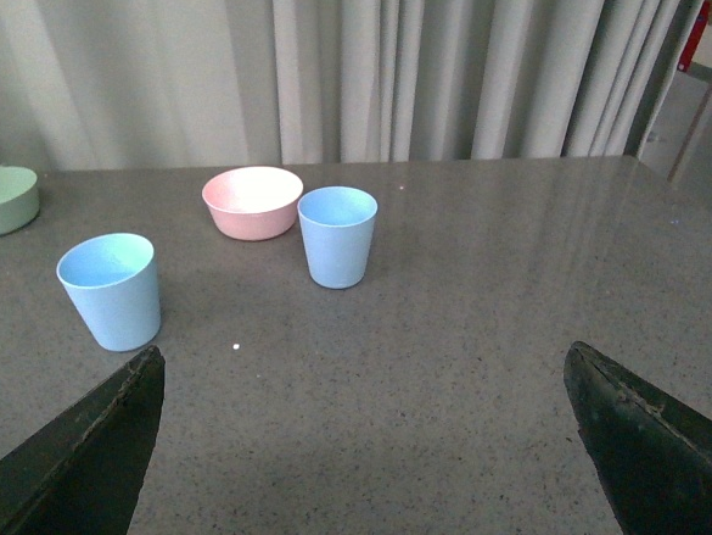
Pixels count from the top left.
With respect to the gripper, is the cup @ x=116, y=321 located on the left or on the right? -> Left.
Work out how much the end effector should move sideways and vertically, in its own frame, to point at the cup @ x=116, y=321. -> Left: 17.9 cm / down: 18.2 cm.
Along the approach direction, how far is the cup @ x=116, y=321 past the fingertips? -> Around 23.8 cm.
